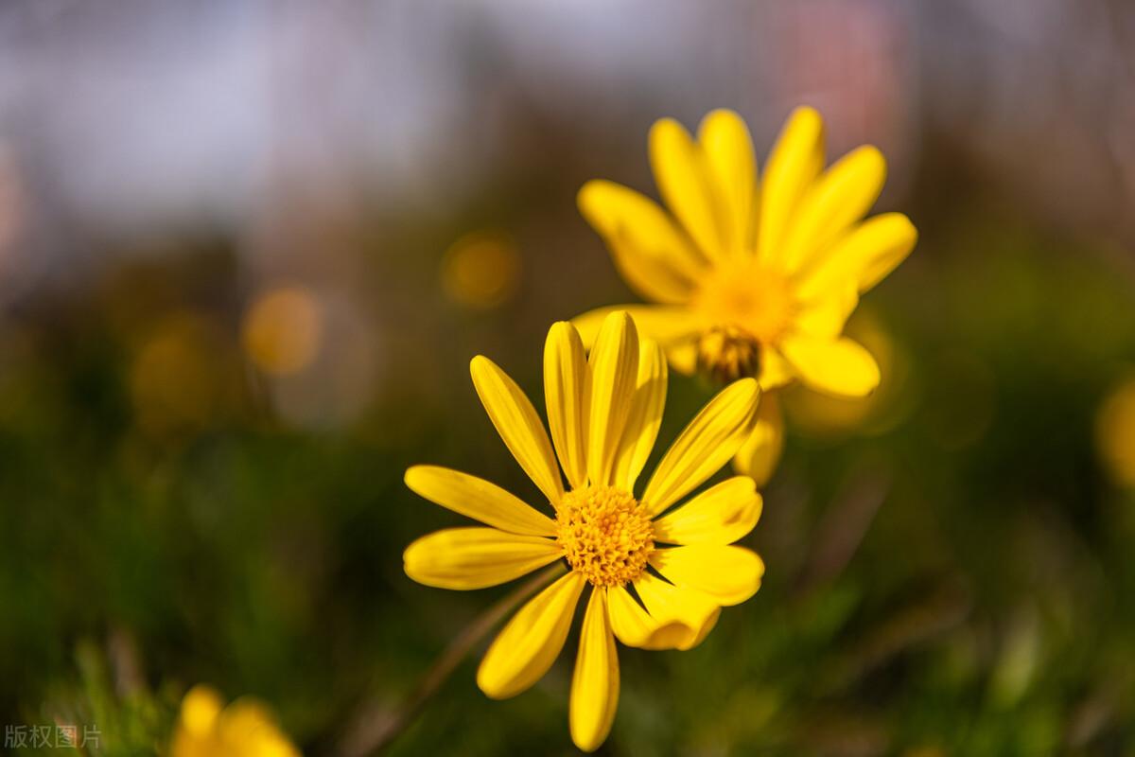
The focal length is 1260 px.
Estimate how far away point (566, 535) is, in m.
0.157
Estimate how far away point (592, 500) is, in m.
0.160
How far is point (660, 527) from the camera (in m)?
0.162
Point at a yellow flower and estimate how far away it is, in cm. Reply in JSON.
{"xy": [598, 517], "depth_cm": 15.8}
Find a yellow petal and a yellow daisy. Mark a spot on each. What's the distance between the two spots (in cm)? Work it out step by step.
Yellow petal: at (609, 393), depth: about 15.7 cm
Yellow daisy: at (750, 257), depth: about 19.2 cm
Difference in the image plane: about 3.0 cm
Depth difference = 19.2 - 15.7 = 3.5 cm
Total distance = sqrt(difference in the image plane^2 + depth difference^2) = sqrt(3.0^2 + 3.5^2) = 4.6 cm
